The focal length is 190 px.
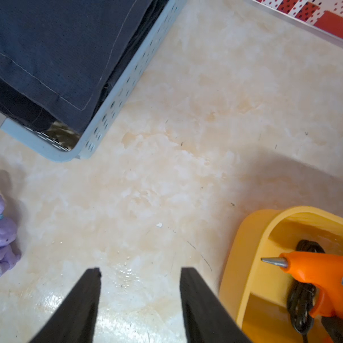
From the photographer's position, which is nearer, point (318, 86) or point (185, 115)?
point (185, 115)

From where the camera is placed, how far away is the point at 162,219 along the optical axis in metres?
0.247

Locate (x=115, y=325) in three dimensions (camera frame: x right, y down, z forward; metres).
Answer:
(-0.069, 0.175, 0.227)

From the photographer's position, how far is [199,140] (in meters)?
0.263

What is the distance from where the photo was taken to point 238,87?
279mm

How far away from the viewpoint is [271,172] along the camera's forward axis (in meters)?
0.283

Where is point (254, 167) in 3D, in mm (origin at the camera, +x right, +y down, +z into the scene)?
(106, -5, 278)

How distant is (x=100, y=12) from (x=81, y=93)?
69mm

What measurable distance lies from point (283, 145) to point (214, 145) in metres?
0.096

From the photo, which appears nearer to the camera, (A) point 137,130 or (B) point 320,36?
(A) point 137,130

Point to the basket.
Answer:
(114,103)

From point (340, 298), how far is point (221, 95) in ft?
0.819

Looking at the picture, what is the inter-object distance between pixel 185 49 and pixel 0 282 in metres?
0.360

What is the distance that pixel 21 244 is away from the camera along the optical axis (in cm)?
20.5

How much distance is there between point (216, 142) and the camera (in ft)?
0.879

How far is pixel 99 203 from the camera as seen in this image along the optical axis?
0.229 metres

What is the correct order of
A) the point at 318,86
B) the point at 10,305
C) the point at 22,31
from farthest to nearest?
the point at 318,86, the point at 10,305, the point at 22,31

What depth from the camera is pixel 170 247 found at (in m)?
0.247
